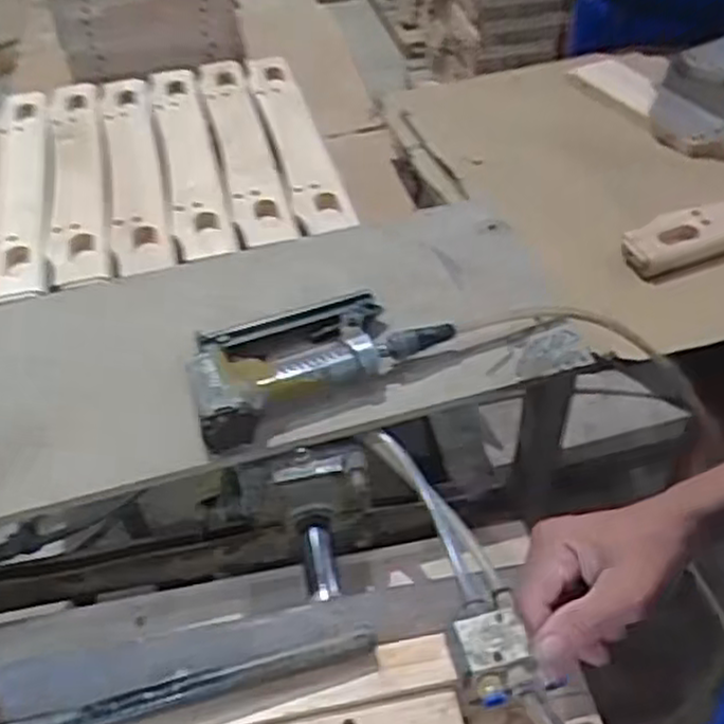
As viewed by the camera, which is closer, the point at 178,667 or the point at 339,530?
the point at 178,667

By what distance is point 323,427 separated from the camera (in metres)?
0.695

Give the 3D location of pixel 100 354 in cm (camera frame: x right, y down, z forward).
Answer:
(-25.5, -0.8, 76.4)

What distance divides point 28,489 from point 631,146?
1.040 m

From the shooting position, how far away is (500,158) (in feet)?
3.850

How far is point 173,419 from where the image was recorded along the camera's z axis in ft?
2.219

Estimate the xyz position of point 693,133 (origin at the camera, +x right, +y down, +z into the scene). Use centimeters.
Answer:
(50.4, -34.7, 119.2)

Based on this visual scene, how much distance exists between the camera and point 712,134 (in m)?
1.199

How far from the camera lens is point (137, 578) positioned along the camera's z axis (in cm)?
74.2

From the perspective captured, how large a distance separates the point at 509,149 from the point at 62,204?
0.646 m

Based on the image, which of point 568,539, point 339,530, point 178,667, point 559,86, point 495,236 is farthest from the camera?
point 559,86

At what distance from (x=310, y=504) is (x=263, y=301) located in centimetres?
24.1

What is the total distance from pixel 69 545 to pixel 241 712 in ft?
0.938

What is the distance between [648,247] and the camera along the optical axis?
98.8cm

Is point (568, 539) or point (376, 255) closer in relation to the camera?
point (568, 539)

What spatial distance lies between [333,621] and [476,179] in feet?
2.424

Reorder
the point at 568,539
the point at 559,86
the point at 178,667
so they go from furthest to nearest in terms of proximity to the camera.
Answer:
the point at 559,86 > the point at 178,667 > the point at 568,539

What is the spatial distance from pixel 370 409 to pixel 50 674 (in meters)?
0.329

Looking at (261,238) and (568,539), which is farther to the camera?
(261,238)

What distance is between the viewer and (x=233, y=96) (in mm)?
1180

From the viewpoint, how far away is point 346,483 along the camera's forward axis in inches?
27.62

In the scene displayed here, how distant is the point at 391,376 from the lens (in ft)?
2.373

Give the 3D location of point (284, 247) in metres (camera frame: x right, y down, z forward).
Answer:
(-0.088, -0.130, 0.891)
